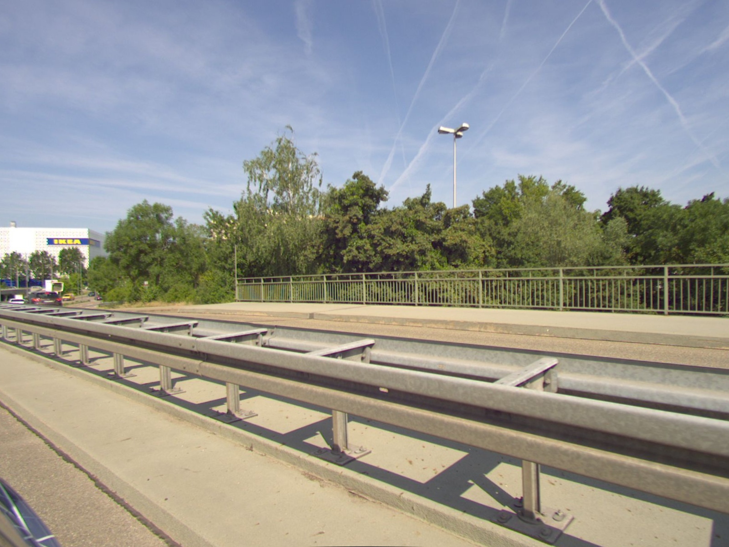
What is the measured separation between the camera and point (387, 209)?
2044 centimetres

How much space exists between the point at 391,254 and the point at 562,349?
9.70 m

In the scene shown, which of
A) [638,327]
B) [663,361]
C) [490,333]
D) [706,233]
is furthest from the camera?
[706,233]

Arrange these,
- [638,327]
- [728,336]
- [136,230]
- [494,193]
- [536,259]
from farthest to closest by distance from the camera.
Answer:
1. [494,193]
2. [136,230]
3. [536,259]
4. [638,327]
5. [728,336]

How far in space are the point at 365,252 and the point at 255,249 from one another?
20.2ft

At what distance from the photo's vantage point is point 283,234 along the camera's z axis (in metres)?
20.5

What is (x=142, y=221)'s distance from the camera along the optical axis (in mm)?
33456

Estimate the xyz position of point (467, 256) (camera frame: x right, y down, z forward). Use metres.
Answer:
(4.25, -0.66, 18.64)

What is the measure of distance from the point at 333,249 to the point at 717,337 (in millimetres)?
14324

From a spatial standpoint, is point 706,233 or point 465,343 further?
point 706,233

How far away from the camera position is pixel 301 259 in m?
21.9

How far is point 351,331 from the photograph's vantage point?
11.5 m

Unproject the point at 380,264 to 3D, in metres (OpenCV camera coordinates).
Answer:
(0.66, -0.36, 18.36)

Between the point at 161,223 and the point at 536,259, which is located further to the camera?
the point at 161,223

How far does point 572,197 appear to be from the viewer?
51294mm

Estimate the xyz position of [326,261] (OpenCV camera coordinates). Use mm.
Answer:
(-1715, -537, 20482)

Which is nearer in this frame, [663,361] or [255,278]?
[663,361]

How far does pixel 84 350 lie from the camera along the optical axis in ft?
26.6

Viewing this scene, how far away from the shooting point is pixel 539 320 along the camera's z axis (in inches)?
423

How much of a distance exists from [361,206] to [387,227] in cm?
194

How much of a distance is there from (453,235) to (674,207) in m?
30.1

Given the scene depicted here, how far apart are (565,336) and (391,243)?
28.0ft

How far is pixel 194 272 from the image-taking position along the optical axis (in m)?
46.1
